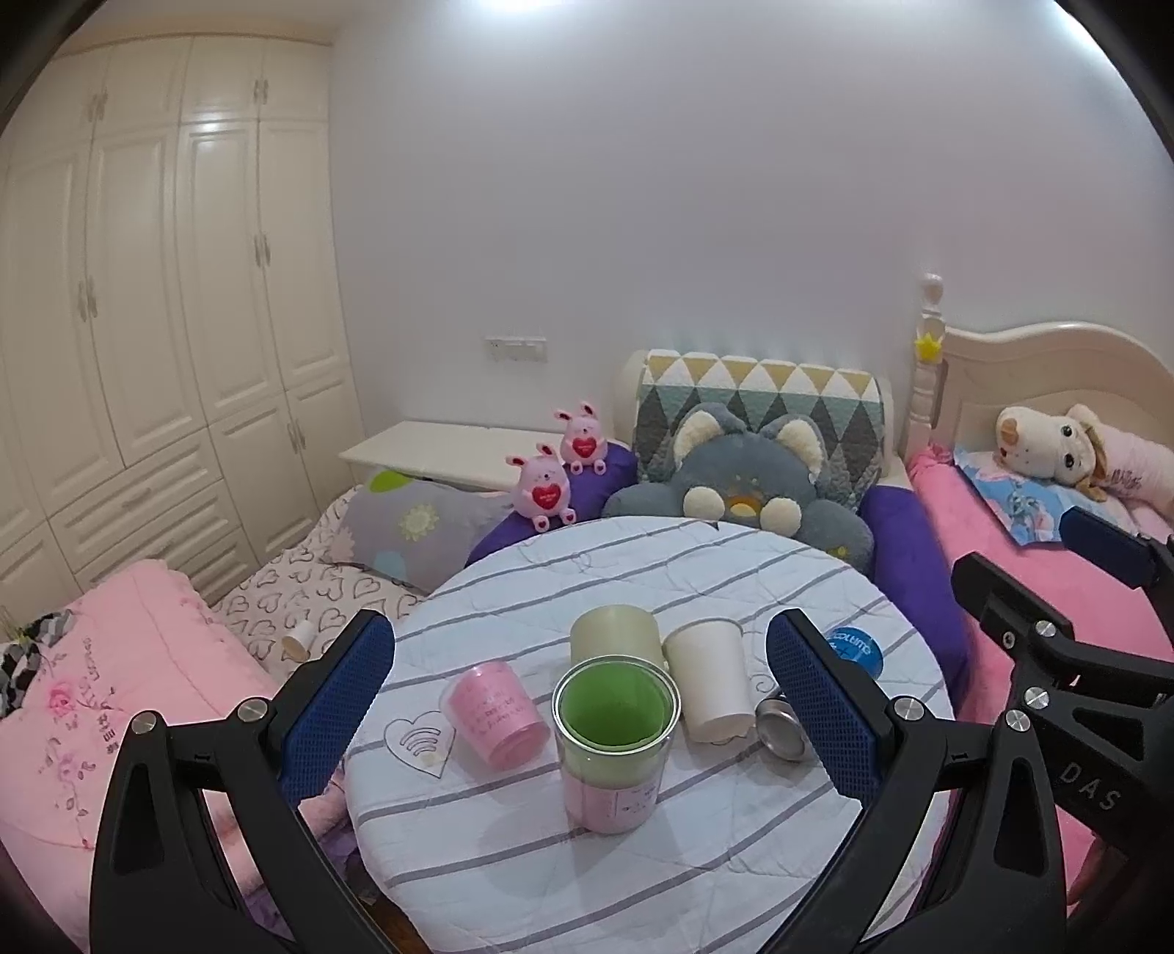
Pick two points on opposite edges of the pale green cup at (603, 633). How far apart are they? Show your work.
Real size ≈ 7.3 cm
Endpoints: (570, 632), (660, 637)
Size in the image = √((660 − 570)² + (637 − 632)²) = 90 px
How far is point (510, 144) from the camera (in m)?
1.162
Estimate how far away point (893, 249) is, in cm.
85.4
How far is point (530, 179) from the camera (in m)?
1.199
